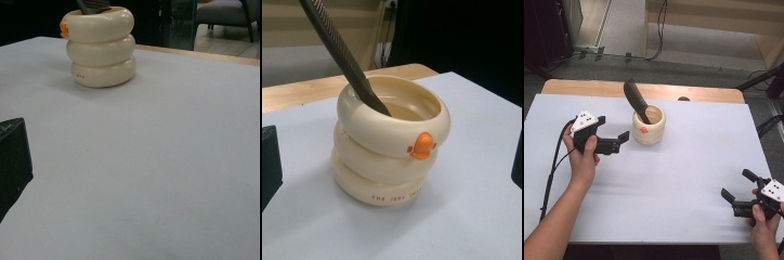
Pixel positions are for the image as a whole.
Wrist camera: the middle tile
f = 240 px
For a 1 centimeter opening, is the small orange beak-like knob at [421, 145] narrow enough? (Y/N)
N
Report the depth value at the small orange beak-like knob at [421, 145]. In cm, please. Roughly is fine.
18 centimeters
